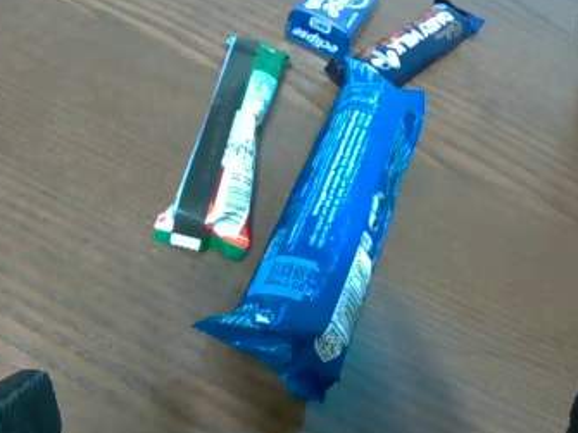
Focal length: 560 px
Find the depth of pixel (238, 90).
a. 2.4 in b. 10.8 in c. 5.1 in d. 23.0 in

b

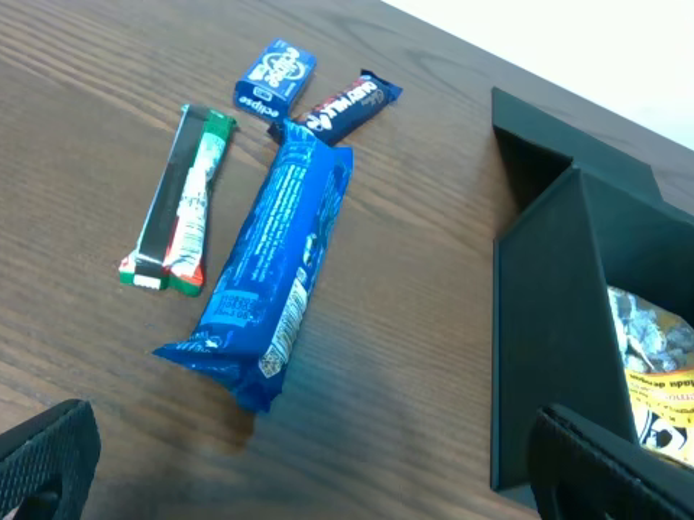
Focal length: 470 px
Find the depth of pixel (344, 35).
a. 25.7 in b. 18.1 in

b

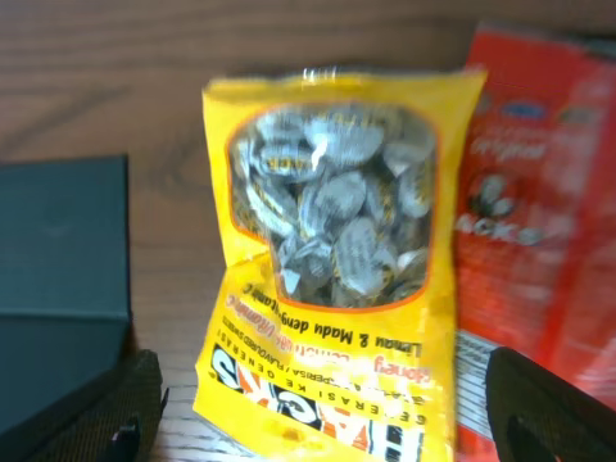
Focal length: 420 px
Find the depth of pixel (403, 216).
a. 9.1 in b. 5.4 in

b

